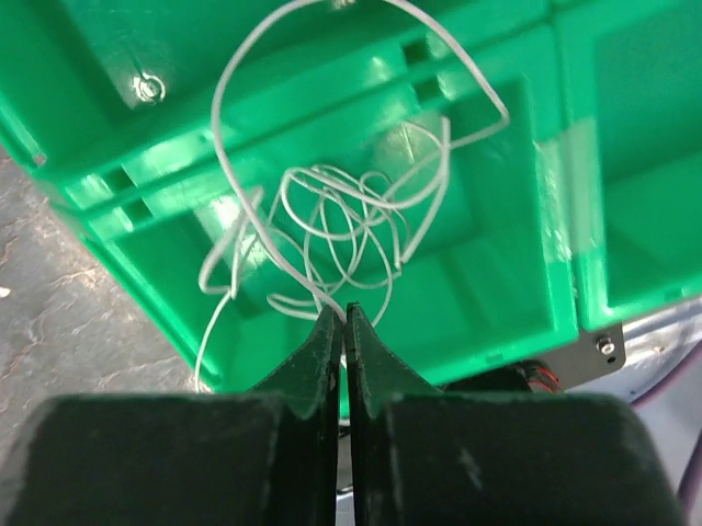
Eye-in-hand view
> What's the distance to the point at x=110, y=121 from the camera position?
0.177 m
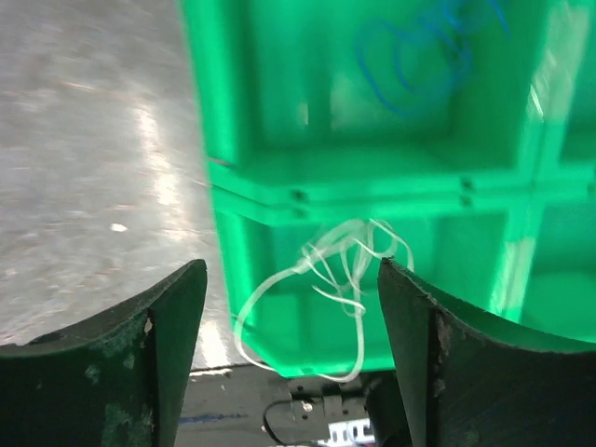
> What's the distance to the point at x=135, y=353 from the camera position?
0.085 m
